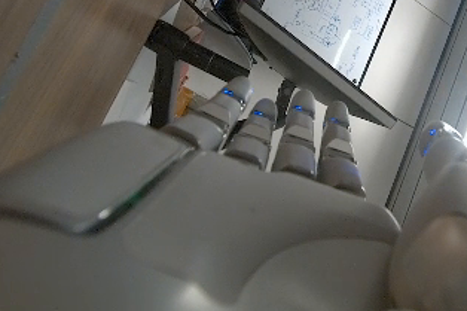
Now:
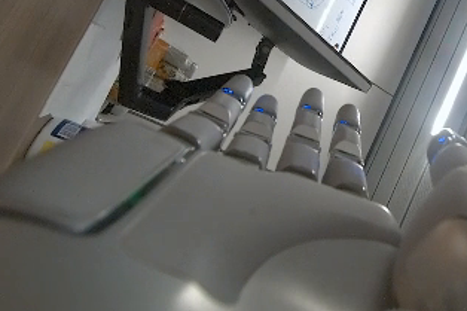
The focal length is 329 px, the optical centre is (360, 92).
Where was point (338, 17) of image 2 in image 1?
[354, 52]
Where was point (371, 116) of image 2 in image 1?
[394, 150]
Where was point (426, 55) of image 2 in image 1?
[444, 84]
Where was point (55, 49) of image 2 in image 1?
[93, 108]
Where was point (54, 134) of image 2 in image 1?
hidden
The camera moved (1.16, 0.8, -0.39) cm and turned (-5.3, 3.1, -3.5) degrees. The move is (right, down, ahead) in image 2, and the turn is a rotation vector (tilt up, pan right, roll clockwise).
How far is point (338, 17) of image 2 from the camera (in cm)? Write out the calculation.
Same point in image 1: (354, 52)
Lens distortion: small, but non-square pixels can throw off triangulation
Depth ≈ 222.6 cm
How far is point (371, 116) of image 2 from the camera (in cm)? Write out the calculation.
Same point in image 1: (394, 150)
Lens distortion: small
Corrected for the turn = (394, 150) rotated by (5.3, -3.1, 3.5) degrees = (373, 120)
Parallax in y = 120 - 116 = 4 px, too small to triangulate
Depth ≈ 276.9 cm
